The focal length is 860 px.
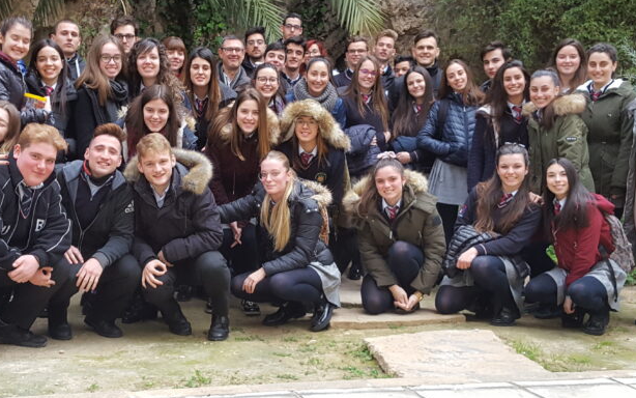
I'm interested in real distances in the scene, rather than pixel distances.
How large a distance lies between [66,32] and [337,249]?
2.48 metres

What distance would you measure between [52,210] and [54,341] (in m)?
0.84

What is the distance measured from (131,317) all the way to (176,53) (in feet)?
6.86

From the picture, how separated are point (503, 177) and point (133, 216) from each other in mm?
2376

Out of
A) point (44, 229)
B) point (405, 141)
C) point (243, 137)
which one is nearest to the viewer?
point (44, 229)

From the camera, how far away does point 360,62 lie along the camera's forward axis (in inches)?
261

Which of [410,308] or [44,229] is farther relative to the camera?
[410,308]

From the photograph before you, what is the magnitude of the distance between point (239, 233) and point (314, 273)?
73 cm

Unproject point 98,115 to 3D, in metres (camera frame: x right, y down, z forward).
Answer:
(-1.44, -0.55, 5.50)

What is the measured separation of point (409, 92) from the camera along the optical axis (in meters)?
6.77

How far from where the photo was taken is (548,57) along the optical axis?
39.1 feet

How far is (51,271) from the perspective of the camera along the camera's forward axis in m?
4.52

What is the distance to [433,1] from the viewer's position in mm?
12599

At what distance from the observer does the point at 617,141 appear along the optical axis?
20.6ft

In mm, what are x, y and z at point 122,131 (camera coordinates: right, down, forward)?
(-1150, -399, 4961)

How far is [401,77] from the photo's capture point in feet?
22.9

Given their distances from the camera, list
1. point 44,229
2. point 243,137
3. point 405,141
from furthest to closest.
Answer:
point 405,141 > point 243,137 > point 44,229

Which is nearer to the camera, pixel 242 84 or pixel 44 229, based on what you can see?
pixel 44 229

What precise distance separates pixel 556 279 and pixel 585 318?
0.44 metres

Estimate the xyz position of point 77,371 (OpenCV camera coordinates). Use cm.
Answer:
(-121, 87, 425)

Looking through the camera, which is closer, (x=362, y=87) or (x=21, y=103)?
(x=21, y=103)

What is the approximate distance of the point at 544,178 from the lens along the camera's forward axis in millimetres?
5981

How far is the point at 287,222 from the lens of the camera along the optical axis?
17.3 ft
